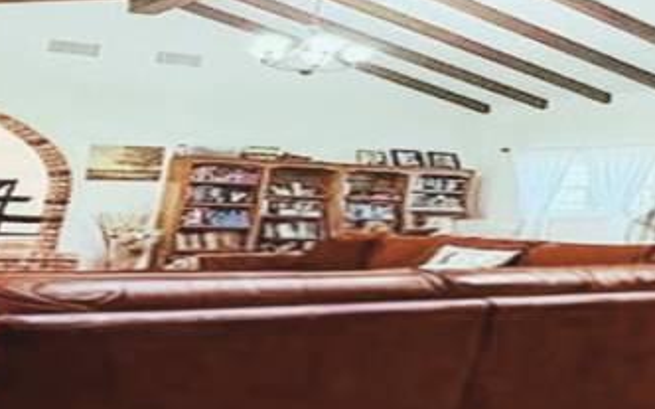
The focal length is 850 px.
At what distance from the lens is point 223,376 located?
85.5 inches

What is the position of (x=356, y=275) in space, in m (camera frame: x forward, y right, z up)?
(2.53, 0.08, -0.20)

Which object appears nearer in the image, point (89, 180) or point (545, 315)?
point (545, 315)

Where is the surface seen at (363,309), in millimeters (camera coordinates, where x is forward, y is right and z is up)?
(2387, 97, -279)

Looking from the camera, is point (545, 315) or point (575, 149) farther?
point (575, 149)

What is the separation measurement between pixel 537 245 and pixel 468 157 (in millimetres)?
6405

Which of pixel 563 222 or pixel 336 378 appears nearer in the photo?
pixel 336 378

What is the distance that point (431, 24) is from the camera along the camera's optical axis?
8.86 m

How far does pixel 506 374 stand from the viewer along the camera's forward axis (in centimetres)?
271

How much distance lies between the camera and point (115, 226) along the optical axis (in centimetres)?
899

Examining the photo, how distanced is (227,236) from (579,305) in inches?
280

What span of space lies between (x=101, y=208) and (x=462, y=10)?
4.26m

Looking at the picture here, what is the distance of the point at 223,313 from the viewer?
2160 mm

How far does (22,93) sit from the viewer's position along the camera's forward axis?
27.6 feet

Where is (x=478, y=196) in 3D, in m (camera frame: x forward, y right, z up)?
(11.39, 1.98, 0.13)

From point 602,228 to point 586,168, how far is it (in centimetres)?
72

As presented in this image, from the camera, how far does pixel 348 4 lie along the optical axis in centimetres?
845

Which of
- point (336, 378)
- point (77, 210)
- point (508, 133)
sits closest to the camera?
point (336, 378)

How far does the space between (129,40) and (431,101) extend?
13.7ft

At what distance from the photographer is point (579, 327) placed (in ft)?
9.22

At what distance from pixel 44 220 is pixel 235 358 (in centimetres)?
718

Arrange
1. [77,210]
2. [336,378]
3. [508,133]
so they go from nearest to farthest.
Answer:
[336,378] < [77,210] < [508,133]

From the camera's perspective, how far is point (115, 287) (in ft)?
6.86
